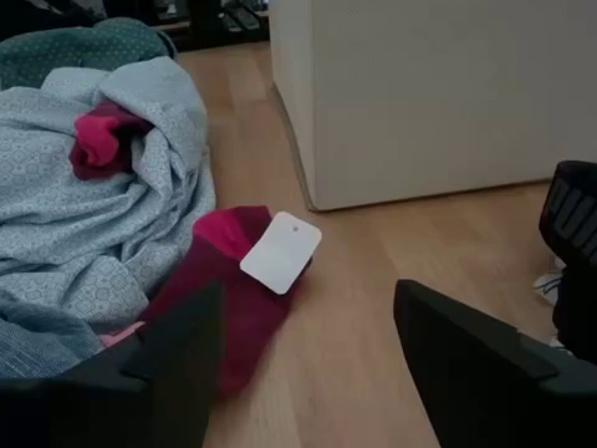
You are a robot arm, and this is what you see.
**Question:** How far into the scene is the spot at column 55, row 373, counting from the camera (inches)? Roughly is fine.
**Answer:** The spot at column 55, row 373 sits about 5 inches away.

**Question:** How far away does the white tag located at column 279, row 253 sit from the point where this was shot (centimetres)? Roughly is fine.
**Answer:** Approximately 26 centimetres.

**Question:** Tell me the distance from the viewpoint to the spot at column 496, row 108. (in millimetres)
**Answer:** I'd estimate 290 millimetres.

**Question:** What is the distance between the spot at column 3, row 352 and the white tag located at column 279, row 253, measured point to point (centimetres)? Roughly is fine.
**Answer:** roughly 16 centimetres

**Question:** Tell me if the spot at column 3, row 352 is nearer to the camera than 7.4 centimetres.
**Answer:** no

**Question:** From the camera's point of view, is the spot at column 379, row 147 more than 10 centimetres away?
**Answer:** yes

